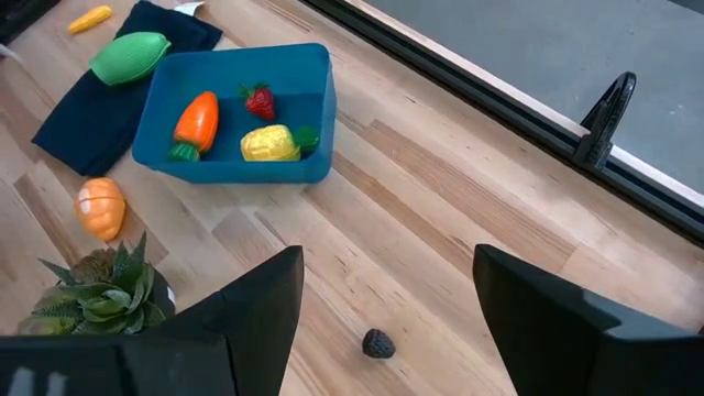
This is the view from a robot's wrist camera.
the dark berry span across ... 1.0 in
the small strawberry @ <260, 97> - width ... 1.2 in
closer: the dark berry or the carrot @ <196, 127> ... the dark berry
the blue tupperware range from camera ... 14.5 in
